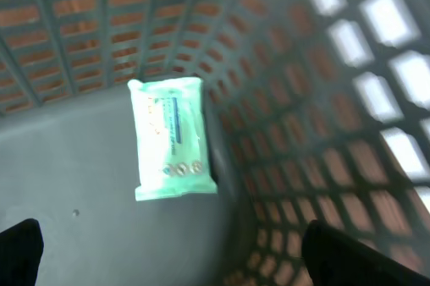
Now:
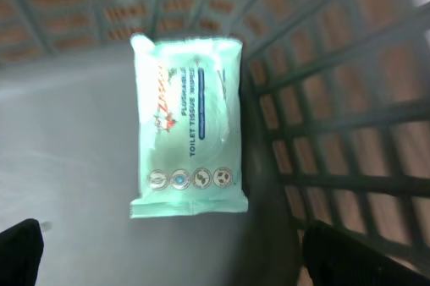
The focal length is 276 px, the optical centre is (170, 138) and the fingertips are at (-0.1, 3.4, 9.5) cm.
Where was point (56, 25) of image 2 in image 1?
[80, 78]
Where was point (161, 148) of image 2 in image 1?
[152, 151]
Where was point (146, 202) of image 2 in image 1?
[145, 189]
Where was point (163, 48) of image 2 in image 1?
[149, 86]
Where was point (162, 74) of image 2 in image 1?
[150, 102]
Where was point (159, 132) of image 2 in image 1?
[150, 140]
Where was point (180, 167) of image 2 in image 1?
[167, 163]
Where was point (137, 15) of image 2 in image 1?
[131, 68]
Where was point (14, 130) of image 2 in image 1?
[51, 148]
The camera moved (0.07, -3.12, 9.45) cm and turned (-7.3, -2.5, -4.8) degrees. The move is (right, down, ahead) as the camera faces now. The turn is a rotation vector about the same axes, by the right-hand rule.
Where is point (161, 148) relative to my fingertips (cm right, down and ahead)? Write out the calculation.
Match in image 1: (152, 151)
Lens distortion: small
Without the rotation = (152, 151) rotated by (7.3, 2.5, 4.8) degrees = (164, 115)
Parallax in y = 115 − 148 = -33 px
Pixels from centre = 115 − 138 = -23 px
Depth = (focal length × move down − pixels from centre × move ahead) / parallax = (276 × (-3.12) − (-23) × 9.45) / (-33) = (-861.12 − (-217.35)) / (-33) = -643.77 / (-33) = 19.5 cm
Right of the camera = (x − centre x) × depth / focal length = (161 − 170) × 19.5 / 276 = -0.6 cm
Down from the camera = (y − centre y) × depth / focal length = (148 − 138) × 19.5 / 276 = 0.7 cm
From the fingertips = (right, down, depth) − fingertips = (-0.6, 0.7, 19.5) − (-0.1, 3.4, 9.5) = (-0.5, -2.7, 10.0) cm
Between the fingers? no
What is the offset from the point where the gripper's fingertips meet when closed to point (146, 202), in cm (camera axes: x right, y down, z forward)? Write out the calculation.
Match in image 1: (145, 189)
Lens distortion: small
Without the rotation = (145, 189) rotated by (7.3, 2.5, 4.8) degrees = (155, 151)
Parallax in y = 151 − 202 = -51 px
Pixels from centre = 151 − 138 = 13 px
Depth = (focal length × move down − pixels from centre × move ahead) / parallax = (276 × (-3.12) − 13 × 9.45) / (-51) = (-861.12 − 122.85) / (-51) = -983.97 / (-51) = 19.3 cm
Right of the camera = (x − centre x) × depth / focal length = (146 − 170) × 19.3 / 276 = -1.7 cm
Down from the camera = (y − centre y) × depth / focal length = (202 − 138) × 19.3 / 276 = 4.5 cm
From the fingertips = (right, down, depth) − fingertips = (-1.7, 4.5, 19.3) − (-0.1, 3.4, 9.5) = (-1.6, 1.1, 9.8) cm
Between the fingers? no
